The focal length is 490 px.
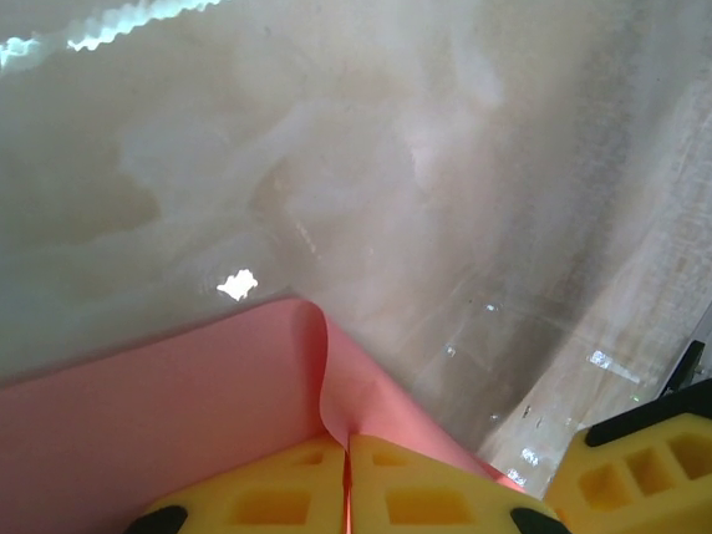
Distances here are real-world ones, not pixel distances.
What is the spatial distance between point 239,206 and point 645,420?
4.38 inches

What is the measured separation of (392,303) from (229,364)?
37 millimetres

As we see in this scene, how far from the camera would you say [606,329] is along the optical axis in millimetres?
221

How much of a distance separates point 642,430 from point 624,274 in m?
0.11

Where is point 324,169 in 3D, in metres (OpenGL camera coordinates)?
(-0.005, 0.014, -0.070)

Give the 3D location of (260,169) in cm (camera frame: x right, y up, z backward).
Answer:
(-1.2, 1.2, -6.2)

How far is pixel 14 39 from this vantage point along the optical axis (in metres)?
0.04

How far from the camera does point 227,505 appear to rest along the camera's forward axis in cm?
6.3

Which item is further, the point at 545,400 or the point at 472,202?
the point at 545,400

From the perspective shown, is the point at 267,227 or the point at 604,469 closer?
the point at 267,227

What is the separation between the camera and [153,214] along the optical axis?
54 mm

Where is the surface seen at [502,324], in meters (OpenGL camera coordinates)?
(0.040, -0.016, -0.133)

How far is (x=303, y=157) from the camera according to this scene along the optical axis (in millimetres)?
66

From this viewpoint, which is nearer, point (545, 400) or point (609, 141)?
point (609, 141)

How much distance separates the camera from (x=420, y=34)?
0.244ft

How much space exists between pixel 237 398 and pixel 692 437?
0.331 feet

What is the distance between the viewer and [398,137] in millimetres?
79

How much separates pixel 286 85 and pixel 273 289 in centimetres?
2.8

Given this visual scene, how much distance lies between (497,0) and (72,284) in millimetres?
80

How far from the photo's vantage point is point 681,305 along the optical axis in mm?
360

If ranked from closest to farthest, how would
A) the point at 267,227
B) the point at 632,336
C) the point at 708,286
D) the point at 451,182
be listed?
the point at 267,227 → the point at 451,182 → the point at 632,336 → the point at 708,286

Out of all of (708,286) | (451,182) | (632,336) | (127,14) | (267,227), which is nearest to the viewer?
(127,14)

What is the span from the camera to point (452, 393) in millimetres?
126
